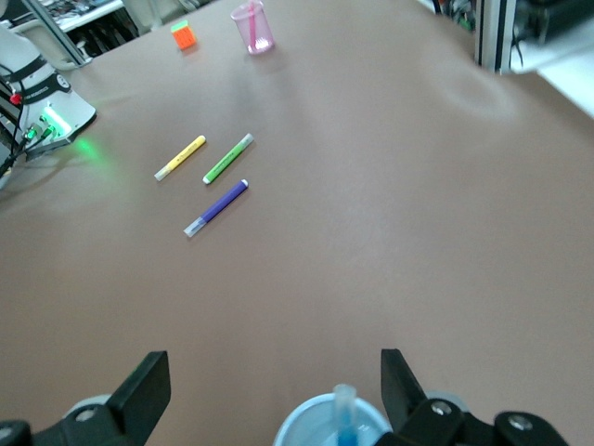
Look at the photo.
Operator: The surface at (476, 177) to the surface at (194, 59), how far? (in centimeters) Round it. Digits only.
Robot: 97
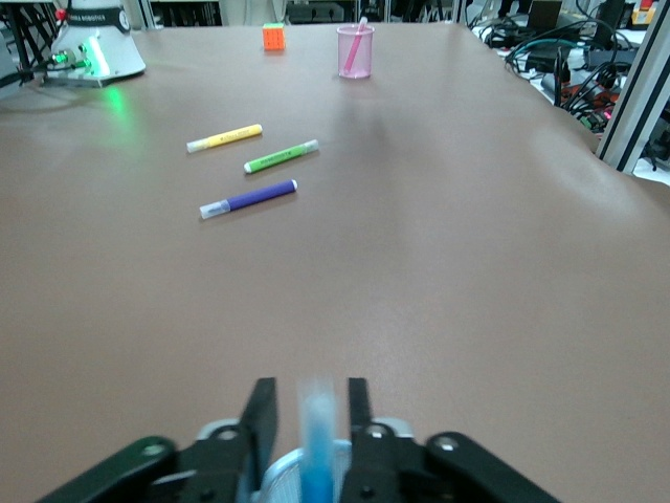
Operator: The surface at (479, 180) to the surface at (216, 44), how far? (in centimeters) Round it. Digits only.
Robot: 110
